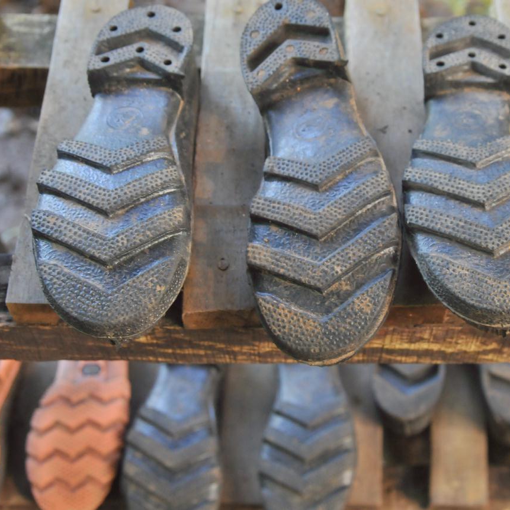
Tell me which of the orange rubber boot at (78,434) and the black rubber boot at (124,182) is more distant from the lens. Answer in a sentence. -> Checking the orange rubber boot at (78,434) against the black rubber boot at (124,182), the farther from the camera turns out to be the orange rubber boot.
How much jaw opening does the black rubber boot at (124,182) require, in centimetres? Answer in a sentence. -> The true width of the black rubber boot at (124,182) is 11.4 cm.
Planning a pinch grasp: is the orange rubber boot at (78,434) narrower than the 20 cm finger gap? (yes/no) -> yes
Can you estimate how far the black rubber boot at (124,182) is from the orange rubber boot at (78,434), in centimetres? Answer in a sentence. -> distance from the orange rubber boot at (78,434) to the black rubber boot at (124,182) is roughly 37.8 cm
